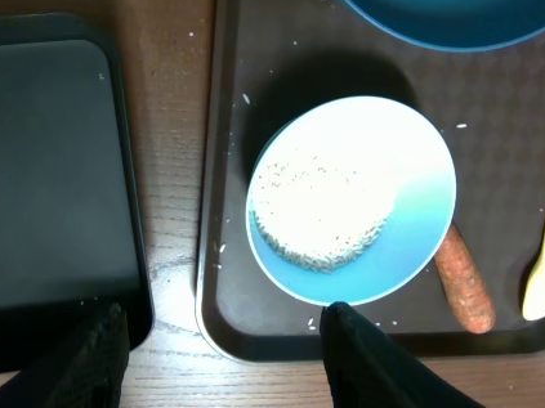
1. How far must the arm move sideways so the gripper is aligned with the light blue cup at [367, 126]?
86 millimetres right
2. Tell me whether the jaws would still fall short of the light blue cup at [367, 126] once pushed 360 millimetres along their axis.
nope
